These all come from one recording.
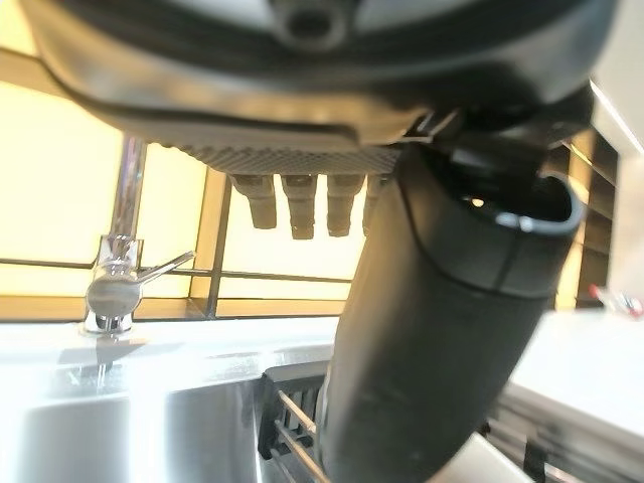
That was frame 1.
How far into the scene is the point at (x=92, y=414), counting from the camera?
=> 291mm
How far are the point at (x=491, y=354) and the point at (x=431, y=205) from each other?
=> 33mm
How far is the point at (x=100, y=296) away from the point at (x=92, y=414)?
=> 112mm
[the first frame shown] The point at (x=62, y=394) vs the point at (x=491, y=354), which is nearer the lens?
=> the point at (x=491, y=354)
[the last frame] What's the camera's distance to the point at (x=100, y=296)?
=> 303mm
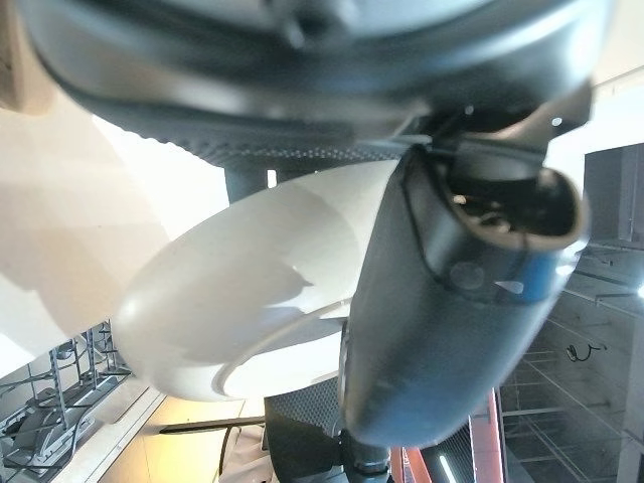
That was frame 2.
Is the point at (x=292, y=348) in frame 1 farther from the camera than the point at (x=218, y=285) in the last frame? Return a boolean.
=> true
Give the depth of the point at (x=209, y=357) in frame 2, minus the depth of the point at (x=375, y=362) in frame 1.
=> 48mm
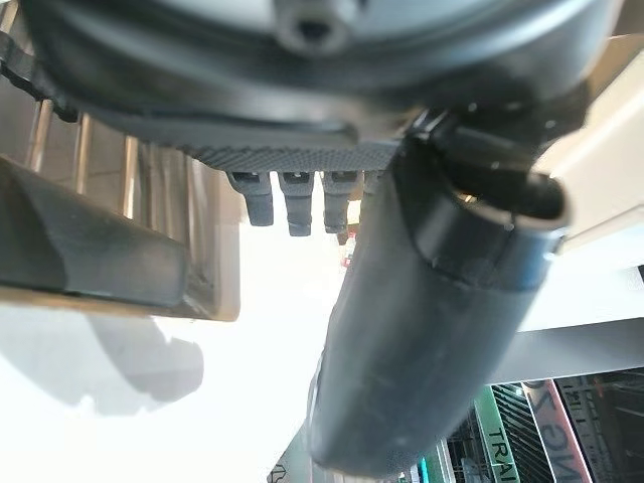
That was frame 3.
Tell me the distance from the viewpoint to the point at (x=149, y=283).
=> 129mm
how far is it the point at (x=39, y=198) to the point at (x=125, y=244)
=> 32mm
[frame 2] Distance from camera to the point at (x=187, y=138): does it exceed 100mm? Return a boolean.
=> false
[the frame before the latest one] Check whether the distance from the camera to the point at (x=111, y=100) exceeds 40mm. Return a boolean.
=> true
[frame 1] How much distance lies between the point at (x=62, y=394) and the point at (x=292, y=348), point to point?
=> 228mm
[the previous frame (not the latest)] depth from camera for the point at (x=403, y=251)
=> 58mm
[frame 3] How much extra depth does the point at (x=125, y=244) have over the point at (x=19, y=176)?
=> 32mm
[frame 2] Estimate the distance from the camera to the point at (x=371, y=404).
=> 81mm
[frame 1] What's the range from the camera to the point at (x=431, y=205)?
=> 55mm
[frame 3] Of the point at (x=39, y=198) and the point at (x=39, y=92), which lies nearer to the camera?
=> the point at (x=39, y=198)
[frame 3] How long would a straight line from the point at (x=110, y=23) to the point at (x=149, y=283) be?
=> 111mm
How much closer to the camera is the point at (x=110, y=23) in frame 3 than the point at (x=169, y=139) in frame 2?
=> 22mm
